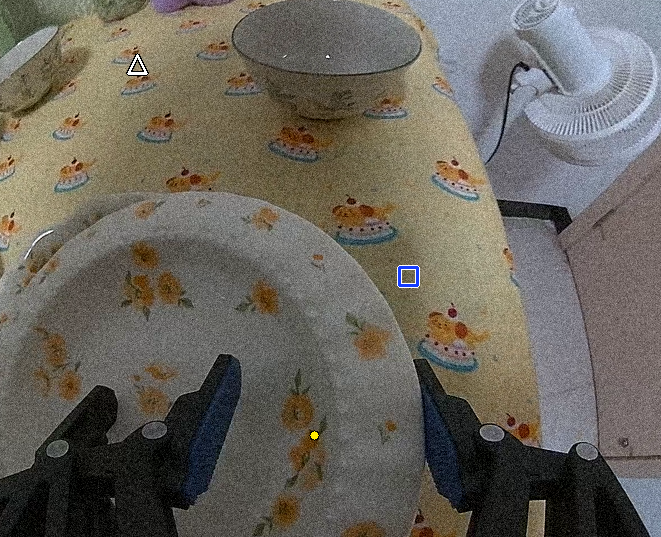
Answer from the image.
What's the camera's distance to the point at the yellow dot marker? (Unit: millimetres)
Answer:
Roughly 103mm from the viewpoint.
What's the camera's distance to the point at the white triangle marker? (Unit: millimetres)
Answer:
Roughly 274mm from the viewpoint.
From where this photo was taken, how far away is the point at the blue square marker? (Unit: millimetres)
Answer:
It's about 194mm away.
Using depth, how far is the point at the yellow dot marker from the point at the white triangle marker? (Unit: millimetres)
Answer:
~376mm
